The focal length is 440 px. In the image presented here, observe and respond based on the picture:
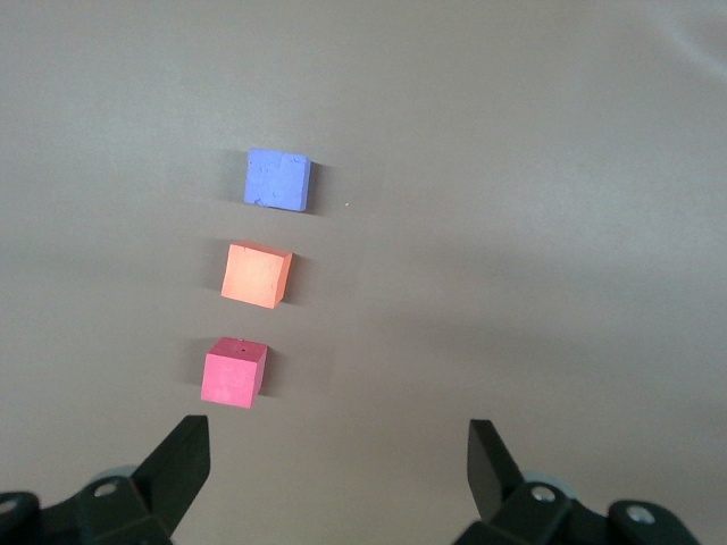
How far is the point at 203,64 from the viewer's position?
1.649 feet

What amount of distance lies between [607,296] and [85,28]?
0.703 m

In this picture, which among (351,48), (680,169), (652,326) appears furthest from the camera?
(652,326)

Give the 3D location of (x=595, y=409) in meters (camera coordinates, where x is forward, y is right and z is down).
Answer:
(0.596, 0.312, 0.180)

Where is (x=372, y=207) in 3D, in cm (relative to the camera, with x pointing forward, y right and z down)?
(53.9, 0.6, -8.6)

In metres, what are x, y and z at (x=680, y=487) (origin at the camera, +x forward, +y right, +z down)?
(0.621, 0.446, 0.299)

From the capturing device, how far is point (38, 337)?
556 millimetres

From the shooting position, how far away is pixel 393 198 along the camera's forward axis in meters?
0.538

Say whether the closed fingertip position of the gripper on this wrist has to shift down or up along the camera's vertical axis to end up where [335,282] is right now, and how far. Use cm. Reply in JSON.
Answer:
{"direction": "up", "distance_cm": 5.6}

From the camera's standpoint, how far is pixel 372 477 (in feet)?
1.986

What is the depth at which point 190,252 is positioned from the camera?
1.781 feet

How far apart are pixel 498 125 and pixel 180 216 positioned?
1.309 ft

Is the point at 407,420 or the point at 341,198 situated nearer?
the point at 341,198

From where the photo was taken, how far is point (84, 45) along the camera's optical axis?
495mm

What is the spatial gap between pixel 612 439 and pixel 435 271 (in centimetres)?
34.8

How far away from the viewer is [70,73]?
0.500m

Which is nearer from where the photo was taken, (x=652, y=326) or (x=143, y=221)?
(x=143, y=221)

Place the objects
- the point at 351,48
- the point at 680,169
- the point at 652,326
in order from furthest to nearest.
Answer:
the point at 652,326 > the point at 680,169 > the point at 351,48

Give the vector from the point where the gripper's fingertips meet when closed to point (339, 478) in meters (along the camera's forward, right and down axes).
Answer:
(0.440, -0.028, 0.215)

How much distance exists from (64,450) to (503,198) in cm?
66.4

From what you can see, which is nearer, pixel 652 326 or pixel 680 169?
pixel 680 169

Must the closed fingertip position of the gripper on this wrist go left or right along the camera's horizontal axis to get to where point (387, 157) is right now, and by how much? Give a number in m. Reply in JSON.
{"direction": "right", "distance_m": 0.035}

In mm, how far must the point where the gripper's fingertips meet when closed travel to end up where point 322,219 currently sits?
401

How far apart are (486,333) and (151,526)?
527mm

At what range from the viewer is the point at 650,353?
0.584m

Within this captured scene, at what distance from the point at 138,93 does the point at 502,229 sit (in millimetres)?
463

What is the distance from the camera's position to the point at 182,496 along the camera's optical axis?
12.9 centimetres
